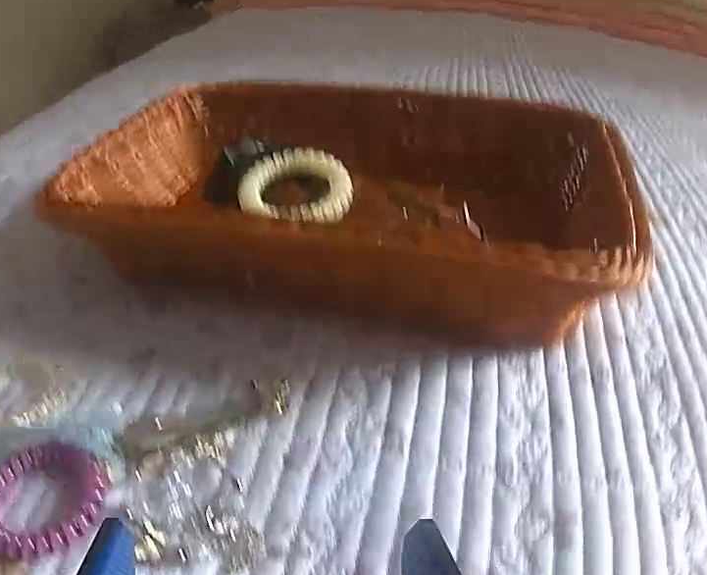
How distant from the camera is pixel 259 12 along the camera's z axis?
42.82 inches

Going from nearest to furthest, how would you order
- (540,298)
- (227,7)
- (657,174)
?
(540,298), (657,174), (227,7)

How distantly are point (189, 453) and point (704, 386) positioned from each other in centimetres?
23.3

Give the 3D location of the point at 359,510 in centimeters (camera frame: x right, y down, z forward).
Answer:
(0.3, 7.6, 20.0)

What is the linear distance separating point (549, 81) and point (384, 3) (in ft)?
1.836

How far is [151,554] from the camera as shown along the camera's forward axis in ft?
0.600

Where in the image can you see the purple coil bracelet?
(38,499)

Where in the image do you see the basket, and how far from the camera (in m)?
(611,264), 0.209 m

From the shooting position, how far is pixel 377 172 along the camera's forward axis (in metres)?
0.387

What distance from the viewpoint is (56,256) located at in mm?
344

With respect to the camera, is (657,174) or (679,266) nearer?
(679,266)

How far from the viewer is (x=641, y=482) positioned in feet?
0.676

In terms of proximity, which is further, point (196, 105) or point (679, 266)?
point (196, 105)

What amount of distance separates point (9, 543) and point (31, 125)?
55.7cm

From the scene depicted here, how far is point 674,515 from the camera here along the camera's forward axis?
0.193m

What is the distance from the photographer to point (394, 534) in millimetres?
192

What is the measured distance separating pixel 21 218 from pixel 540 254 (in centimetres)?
35.8

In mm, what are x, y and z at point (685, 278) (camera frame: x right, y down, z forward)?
(198, -13, 323)

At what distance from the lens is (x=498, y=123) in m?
0.357
